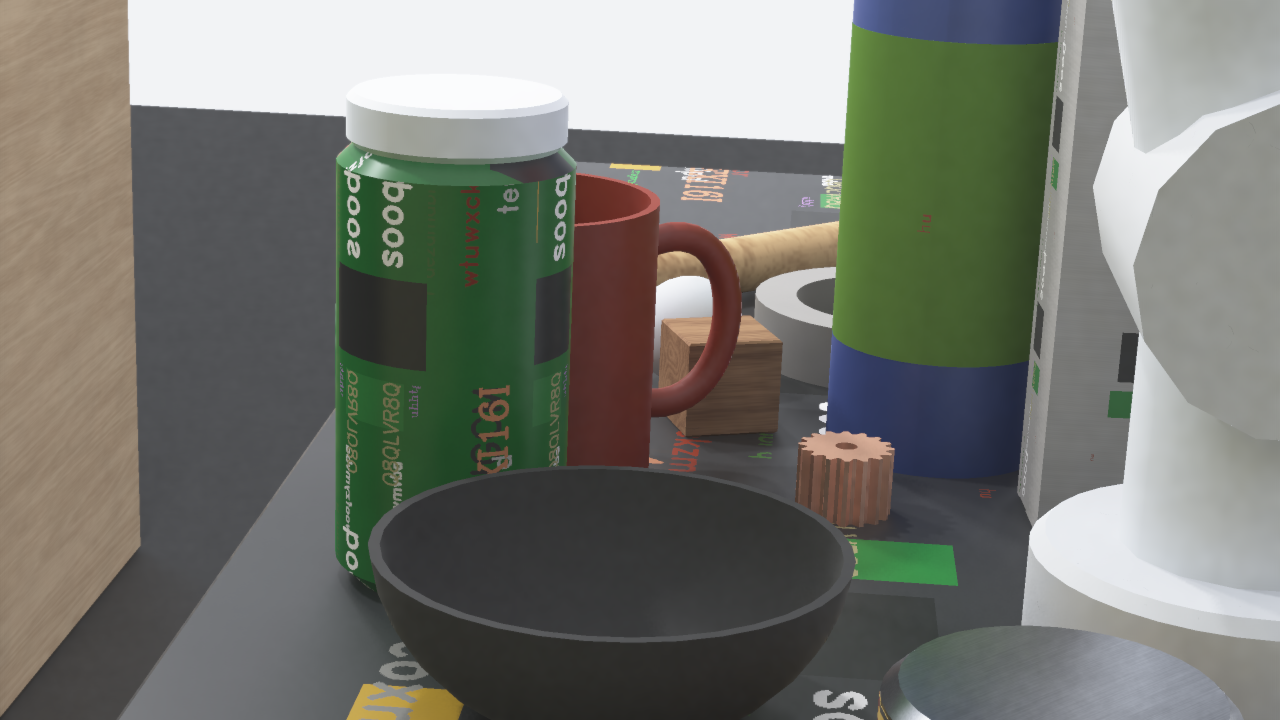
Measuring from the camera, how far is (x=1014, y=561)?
2.343 feet

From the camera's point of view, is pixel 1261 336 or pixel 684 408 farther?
pixel 684 408

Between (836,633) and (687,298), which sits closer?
(836,633)

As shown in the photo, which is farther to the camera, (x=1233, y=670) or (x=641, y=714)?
(x=1233, y=670)

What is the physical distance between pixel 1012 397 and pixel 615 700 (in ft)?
0.951

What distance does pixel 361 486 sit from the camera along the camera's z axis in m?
0.655

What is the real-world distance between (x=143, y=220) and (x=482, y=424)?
374.5 cm

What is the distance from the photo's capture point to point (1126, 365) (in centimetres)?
71.9

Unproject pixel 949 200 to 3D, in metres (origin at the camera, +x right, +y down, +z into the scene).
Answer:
(0.103, -0.053, 0.761)

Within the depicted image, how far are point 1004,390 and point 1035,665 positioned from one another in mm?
244

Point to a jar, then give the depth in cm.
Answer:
(448, 290), 62.9 cm

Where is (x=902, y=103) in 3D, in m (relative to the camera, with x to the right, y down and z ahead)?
(0.087, -0.085, 0.759)

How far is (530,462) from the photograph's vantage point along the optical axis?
0.654 metres

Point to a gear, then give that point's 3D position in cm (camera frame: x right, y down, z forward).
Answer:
[845,477], at (6.6, 3.8, 73.2)

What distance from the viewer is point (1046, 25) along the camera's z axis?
75.1 centimetres

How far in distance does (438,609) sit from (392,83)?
0.180 meters

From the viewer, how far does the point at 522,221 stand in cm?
63.0

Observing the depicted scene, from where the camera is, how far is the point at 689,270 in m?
0.981

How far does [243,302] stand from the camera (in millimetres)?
3742
